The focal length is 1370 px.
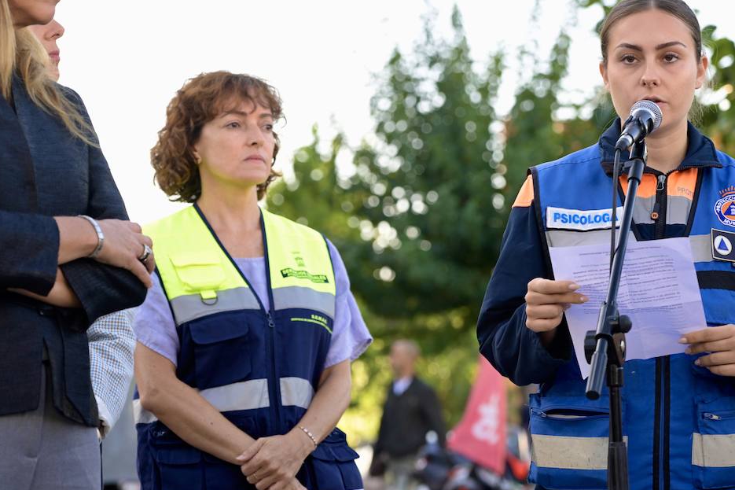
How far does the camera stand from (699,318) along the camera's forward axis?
305 centimetres

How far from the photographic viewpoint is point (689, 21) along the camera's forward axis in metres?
3.56

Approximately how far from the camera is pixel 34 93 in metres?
3.07

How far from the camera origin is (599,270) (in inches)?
120

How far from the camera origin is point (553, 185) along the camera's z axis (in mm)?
3415

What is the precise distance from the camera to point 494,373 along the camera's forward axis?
39.5 ft

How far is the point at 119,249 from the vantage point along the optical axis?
2965 mm

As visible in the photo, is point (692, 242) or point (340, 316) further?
point (340, 316)

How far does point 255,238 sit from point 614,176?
1451 mm

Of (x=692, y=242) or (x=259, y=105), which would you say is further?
(x=259, y=105)

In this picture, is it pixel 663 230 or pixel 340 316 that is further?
pixel 340 316

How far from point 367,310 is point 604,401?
1750 centimetres

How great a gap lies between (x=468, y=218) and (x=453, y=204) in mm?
294

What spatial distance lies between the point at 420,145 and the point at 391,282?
2.16 meters

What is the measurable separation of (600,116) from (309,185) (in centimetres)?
1661

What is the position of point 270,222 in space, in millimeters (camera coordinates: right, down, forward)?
(-306, -70, 4355)

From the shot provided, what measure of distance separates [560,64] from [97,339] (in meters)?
16.9

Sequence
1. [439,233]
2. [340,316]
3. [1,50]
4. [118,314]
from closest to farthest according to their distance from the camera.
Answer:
[1,50]
[118,314]
[340,316]
[439,233]

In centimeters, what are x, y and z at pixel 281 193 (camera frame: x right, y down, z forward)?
(-145, -86, 2313)

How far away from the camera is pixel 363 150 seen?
65.1 feet

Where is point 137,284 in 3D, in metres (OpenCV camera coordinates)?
(-0.50, 0.09, 3.03)

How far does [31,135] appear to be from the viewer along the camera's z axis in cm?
297

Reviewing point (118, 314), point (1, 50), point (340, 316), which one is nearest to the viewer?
point (1, 50)
